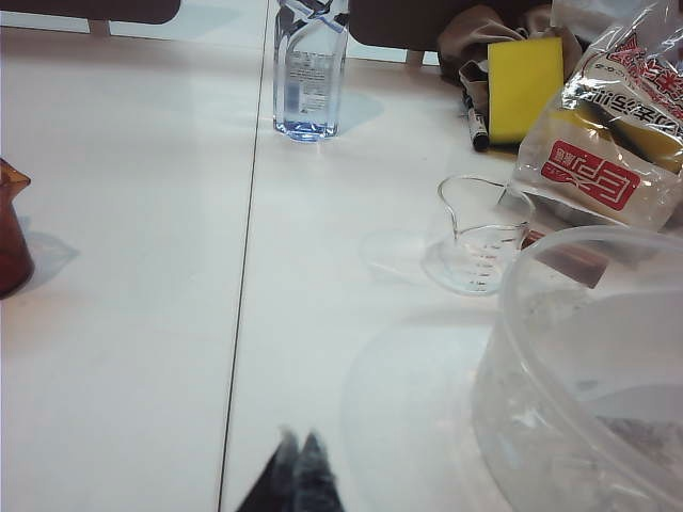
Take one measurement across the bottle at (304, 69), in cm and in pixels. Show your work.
Real size ≈ 6.0 cm
Edges: (274, 69), (343, 71)
Apparent size = √((343 − 274)² + (71 − 69)²) = 69 px
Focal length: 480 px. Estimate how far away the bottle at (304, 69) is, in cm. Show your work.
Depth = focal length × real size / apparent size = 480 × 6.0 / 69 = 41.7 cm
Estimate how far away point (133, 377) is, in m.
0.230
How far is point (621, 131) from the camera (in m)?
0.351
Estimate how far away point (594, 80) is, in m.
0.373
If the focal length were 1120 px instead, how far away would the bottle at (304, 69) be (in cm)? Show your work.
Depth = focal length × real size / apparent size = 1120 × 6.0 / 69 = 97.4 cm
